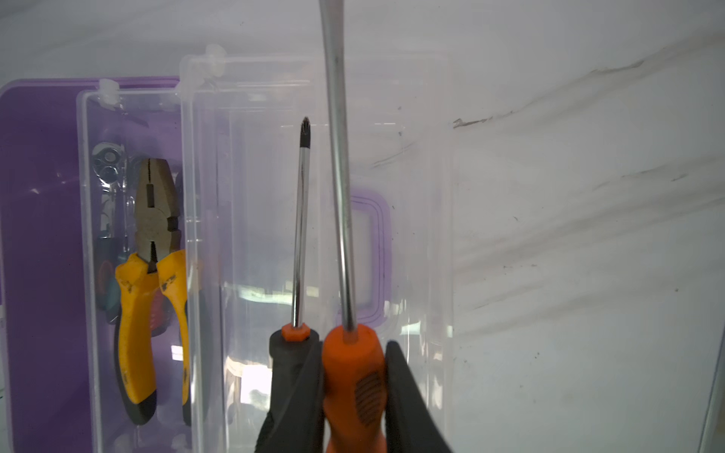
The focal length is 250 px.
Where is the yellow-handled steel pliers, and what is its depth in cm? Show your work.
Location: (155, 268)
Endpoints: (145, 159), (153, 413)
Size in pixels = √((153 - 145)² + (413 - 159)²) = 254 px
Actual size ≈ 15.9 cm
Distance = focal length × actual size / size in pixels = 250 × 15.9 / 254 = 15.6 cm
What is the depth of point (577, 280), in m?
0.246
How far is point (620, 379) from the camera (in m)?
0.249
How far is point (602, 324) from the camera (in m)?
0.247
